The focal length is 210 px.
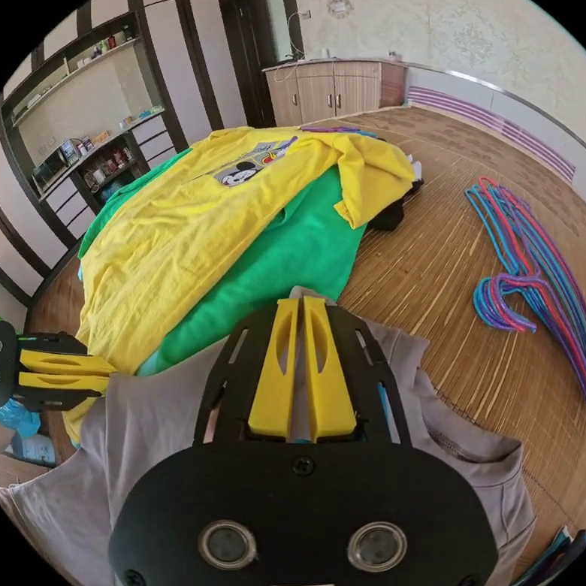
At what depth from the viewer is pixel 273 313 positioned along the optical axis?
0.103 metres

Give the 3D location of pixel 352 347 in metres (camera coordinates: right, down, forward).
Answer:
(0.025, 0.023, 0.083)

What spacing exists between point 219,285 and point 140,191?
0.490 meters

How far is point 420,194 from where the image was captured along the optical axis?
1.230ft

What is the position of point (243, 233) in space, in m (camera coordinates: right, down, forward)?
(-0.062, -0.074, 0.249)

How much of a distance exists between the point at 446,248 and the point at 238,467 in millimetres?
378

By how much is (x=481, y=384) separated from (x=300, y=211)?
0.315 m

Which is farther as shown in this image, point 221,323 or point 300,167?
point 300,167

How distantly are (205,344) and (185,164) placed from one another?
0.543 m

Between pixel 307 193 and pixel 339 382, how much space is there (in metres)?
0.259

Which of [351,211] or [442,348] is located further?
[351,211]

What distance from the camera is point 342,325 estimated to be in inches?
3.75

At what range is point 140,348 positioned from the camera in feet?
0.694

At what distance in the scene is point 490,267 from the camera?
0.252m

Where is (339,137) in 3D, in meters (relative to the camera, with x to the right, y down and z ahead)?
(0.062, -0.221, 0.246)

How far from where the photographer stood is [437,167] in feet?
1.519

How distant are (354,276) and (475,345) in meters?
0.183

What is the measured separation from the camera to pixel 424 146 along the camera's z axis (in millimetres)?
572

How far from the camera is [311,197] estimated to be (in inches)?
10.54

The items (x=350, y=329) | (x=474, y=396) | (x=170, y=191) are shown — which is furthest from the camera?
(x=170, y=191)

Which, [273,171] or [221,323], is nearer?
[221,323]

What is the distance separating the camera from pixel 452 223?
0.315 m

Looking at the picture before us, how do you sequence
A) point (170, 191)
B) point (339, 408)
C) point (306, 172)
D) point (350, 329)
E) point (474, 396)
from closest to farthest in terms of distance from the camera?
point (339, 408), point (350, 329), point (474, 396), point (306, 172), point (170, 191)
